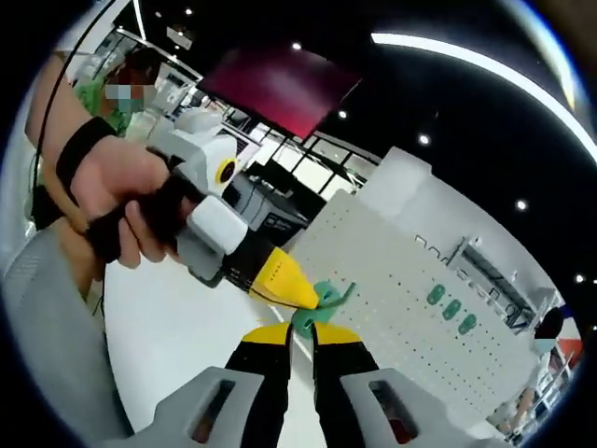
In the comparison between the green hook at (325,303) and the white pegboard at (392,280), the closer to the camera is the green hook.
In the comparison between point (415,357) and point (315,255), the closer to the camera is point (415,357).
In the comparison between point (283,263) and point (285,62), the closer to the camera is point (283,263).
